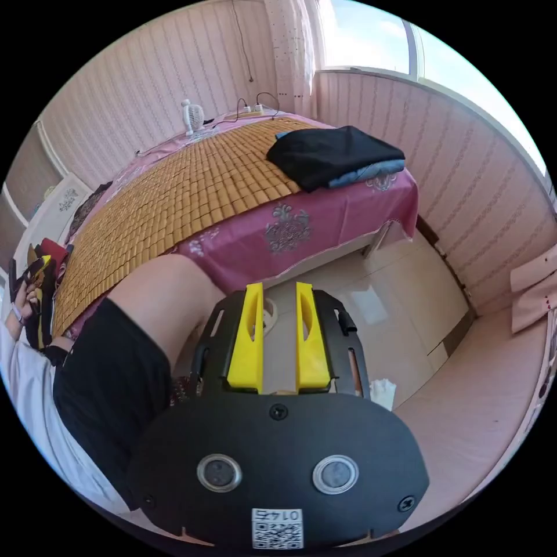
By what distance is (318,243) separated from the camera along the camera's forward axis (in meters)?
0.441

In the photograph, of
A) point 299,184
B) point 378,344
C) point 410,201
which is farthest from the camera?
point 378,344

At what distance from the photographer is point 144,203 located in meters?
0.382

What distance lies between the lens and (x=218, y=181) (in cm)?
34.4

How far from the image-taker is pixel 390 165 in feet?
0.895

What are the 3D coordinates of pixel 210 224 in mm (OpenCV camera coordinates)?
(-132, -113, 279)

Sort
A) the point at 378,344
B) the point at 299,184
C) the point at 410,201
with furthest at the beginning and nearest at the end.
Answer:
the point at 378,344
the point at 410,201
the point at 299,184

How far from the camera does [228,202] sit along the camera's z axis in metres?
0.297

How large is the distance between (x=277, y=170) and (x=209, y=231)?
0.212 m

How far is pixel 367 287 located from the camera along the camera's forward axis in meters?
0.731

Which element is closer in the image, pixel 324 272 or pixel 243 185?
pixel 243 185

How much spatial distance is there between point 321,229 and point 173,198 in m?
0.407

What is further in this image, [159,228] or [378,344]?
[378,344]

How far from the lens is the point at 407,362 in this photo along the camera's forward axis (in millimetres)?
564

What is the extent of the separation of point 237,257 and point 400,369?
0.807m

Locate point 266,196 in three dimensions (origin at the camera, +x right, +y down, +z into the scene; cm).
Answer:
(-2.8, -17.0, 28.8)

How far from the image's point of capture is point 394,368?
56.4 cm

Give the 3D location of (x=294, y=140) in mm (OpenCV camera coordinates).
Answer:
(36, -363, 312)

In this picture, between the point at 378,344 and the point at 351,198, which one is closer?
the point at 351,198

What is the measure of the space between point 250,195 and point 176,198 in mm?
230

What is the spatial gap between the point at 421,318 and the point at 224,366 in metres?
0.946

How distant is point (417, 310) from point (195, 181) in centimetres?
107.4

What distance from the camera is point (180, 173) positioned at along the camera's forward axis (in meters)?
0.426
